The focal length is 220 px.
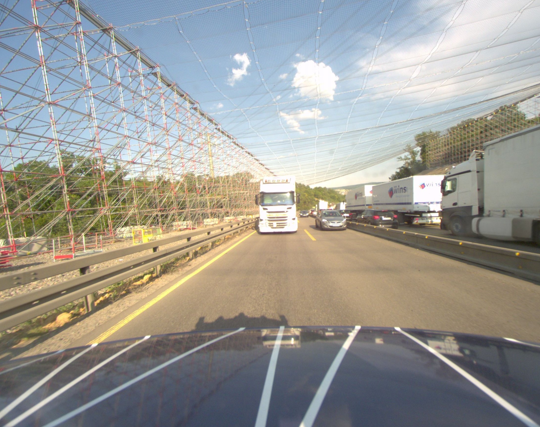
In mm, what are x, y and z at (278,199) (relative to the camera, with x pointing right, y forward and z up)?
(671, 16013, 1017)

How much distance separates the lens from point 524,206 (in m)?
7.22

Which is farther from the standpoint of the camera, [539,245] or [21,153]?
[21,153]

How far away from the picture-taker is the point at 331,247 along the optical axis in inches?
373

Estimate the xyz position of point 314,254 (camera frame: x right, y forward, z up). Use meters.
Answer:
(1.68, 8.23, -1.52)

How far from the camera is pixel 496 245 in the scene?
27.2ft

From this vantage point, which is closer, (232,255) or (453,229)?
(232,255)

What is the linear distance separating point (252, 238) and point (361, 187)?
1699 cm

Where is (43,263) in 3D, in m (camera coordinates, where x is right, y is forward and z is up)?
(-9.63, 10.17, -2.15)

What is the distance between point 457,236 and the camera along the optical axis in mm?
10279

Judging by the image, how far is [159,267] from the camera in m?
5.37

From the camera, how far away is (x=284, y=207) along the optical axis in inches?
588

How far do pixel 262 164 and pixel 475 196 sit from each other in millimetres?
61883

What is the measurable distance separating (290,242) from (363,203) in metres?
16.3

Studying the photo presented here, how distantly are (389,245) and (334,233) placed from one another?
5088 mm

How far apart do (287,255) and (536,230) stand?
326 inches

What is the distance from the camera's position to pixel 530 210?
7031mm

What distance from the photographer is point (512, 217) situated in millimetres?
7625

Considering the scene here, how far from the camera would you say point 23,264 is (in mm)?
10285

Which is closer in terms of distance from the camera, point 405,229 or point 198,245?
point 198,245

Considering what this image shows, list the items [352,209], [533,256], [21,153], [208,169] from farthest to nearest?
[208,169] → [352,209] → [21,153] → [533,256]

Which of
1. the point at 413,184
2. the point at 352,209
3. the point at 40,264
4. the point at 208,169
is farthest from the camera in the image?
the point at 208,169

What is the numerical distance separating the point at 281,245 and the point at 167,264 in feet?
19.1
